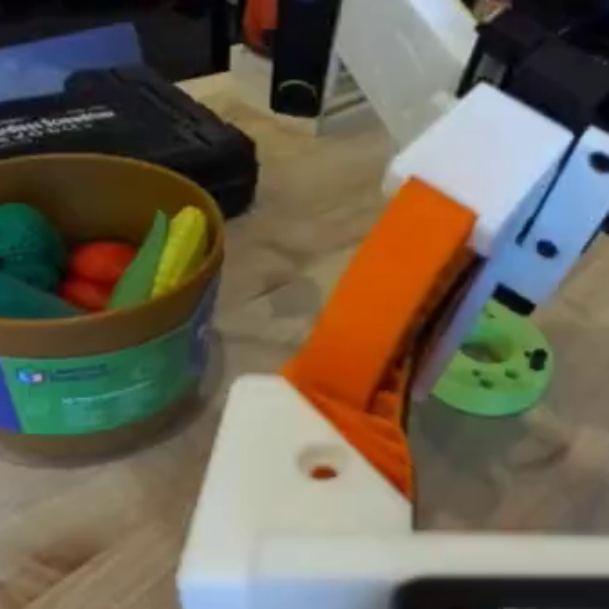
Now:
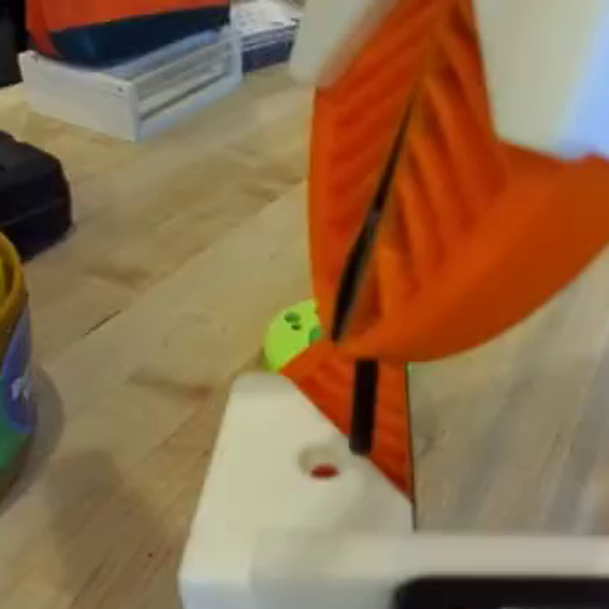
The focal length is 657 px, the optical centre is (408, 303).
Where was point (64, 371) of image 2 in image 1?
[231, 327]
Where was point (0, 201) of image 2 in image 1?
[203, 171]
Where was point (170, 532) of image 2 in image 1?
hidden
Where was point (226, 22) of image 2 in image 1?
hidden
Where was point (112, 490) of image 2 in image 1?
hidden
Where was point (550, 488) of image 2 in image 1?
out of view
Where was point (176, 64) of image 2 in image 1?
hidden
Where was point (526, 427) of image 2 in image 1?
out of view
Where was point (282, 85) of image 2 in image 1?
hidden
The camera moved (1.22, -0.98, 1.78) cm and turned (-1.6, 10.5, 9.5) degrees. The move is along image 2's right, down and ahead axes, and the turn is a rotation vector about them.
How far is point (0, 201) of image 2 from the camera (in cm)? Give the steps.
In image 1: (203, 171)
Lens distortion: small
Without the rotation = (203, 171) rotated by (1.6, -10.5, -9.5) degrees = (37, 190)
Disparity in x = 37 − 0 = 37 px
Pixels from centre = 37 − 408 = -371 px
Depth = (focal length × move right − pixels from centre × move ahead) ÷ disparity = (657 × 1.22 − (-371) × 1.78) ÷ 37 = (801.54 − (-660.38)) ÷ 37 = 1461.92 ÷ 37 = 39.5 cm
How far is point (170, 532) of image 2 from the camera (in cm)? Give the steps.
In image 1: hidden, so can't triangulate
Depth by eye ≈ 29.9 cm
